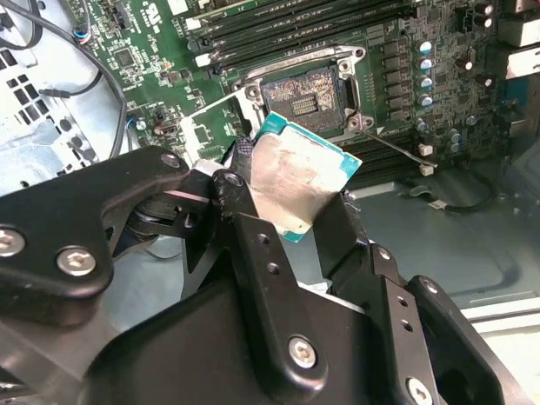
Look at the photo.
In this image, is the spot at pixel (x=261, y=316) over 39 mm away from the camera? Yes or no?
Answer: yes
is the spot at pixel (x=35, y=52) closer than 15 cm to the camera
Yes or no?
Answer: no
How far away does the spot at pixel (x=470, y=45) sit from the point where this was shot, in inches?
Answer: 9.8 in
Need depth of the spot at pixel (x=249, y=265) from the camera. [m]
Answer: 0.076 m
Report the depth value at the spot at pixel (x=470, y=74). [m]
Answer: 0.260 m
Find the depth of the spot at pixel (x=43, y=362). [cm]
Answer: 5.3 cm
